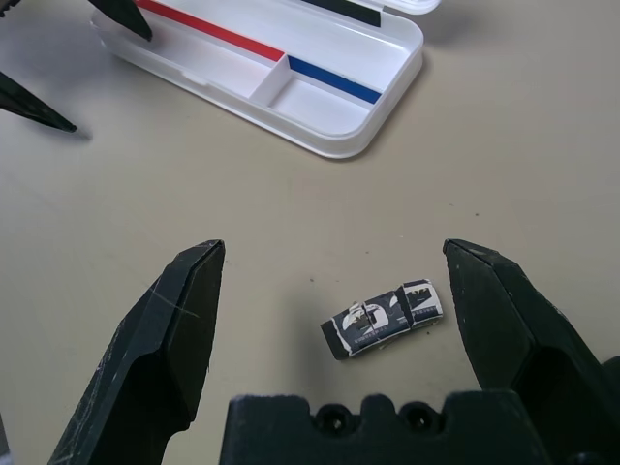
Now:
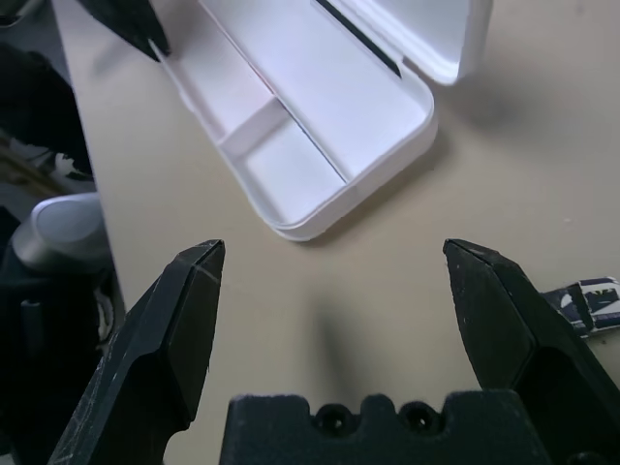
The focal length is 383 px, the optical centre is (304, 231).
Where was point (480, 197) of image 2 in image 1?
[316, 227]
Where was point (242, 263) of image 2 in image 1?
[112, 295]
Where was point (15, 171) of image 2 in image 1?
out of view
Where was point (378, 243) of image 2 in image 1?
[234, 270]
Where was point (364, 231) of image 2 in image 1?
hidden
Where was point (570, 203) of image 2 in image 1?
[380, 230]
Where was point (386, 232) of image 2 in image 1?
[241, 259]
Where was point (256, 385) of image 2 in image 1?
hidden
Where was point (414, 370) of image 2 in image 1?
[262, 378]
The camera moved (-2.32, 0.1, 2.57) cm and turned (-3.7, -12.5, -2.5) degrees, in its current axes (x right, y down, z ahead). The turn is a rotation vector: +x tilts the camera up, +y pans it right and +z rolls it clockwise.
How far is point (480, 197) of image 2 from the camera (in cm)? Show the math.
Match in image 1: (316, 227)
Lens distortion: small
With the camera's turn undone = (316, 227) rotated by (3.7, 12.5, 2.5) degrees = (402, 204)
Disparity in x = 402 − 480 = -78 px
Pixels from centre = 402 − 304 = 98 px
Depth = (focal length × move right − pixels from centre × move ahead) / disparity = (383 × (-2.32) − 98 × 2.57) / (-78) = (-888.56 − 251.86) / (-78) = -1140.42 / (-78) = 14.6 cm
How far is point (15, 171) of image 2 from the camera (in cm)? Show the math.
Match in image 1: out of view, so can't triangulate
Depth by eye ≈ 99.2 cm
